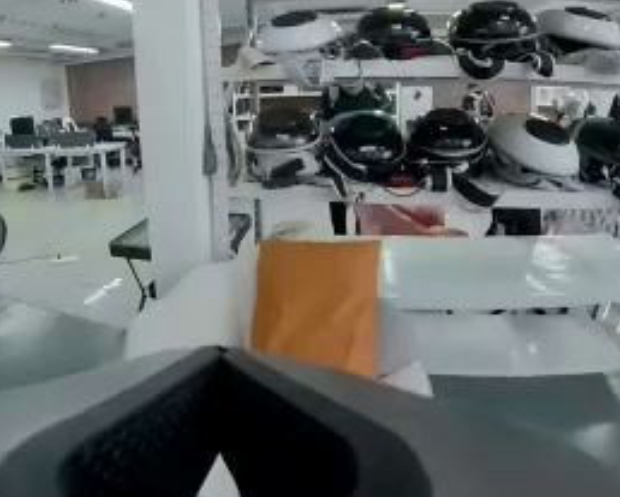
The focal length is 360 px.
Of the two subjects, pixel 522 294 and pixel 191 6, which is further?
pixel 522 294

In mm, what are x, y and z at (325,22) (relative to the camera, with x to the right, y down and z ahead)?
(84, -777, 1124)

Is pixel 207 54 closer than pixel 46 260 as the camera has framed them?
Yes

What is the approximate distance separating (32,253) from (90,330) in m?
1.96

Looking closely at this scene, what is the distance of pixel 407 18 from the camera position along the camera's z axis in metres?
1.11

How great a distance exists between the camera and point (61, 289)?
2.32 m

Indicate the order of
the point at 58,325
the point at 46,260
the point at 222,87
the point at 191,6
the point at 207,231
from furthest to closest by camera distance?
the point at 46,260 > the point at 58,325 > the point at 207,231 > the point at 222,87 > the point at 191,6

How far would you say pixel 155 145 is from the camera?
44.25 inches

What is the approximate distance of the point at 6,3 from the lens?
2750mm

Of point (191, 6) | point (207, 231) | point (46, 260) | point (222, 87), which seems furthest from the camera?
point (46, 260)

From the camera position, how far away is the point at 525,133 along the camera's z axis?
1.20 metres

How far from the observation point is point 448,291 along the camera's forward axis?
1386 mm

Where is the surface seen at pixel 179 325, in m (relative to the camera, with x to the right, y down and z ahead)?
(-0.392, 0.247, 1.076)

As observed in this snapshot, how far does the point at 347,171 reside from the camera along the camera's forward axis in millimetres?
1257

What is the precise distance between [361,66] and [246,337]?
3.099 feet

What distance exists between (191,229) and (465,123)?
3.527ft

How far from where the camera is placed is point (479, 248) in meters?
1.72

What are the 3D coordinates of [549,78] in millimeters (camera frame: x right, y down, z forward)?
(744, -470, 962)

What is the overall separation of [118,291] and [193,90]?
186.7cm

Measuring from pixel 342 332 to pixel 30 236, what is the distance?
3589 millimetres

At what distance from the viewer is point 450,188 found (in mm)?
1150

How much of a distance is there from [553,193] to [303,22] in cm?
102.4

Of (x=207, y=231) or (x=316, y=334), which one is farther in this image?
(x=207, y=231)
